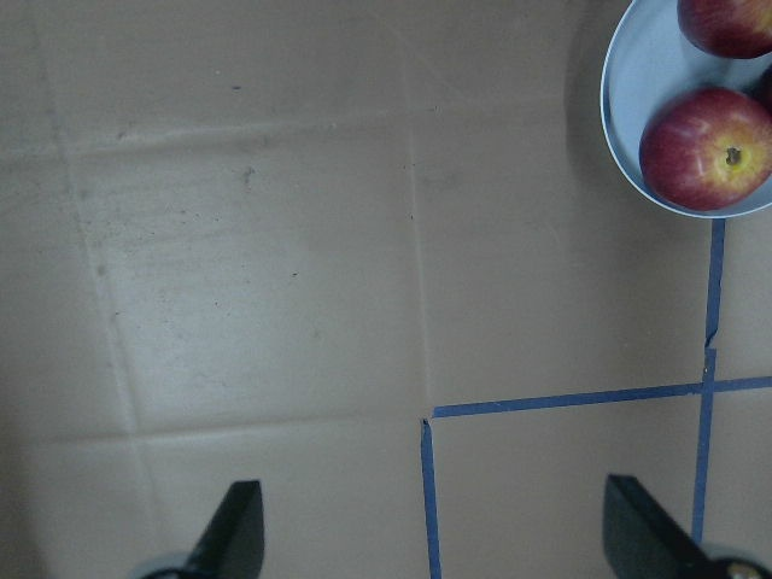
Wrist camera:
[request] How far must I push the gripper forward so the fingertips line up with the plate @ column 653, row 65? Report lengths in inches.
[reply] Around 9.9 inches to go.
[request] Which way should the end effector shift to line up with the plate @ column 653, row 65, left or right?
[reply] Going by the photo, right.
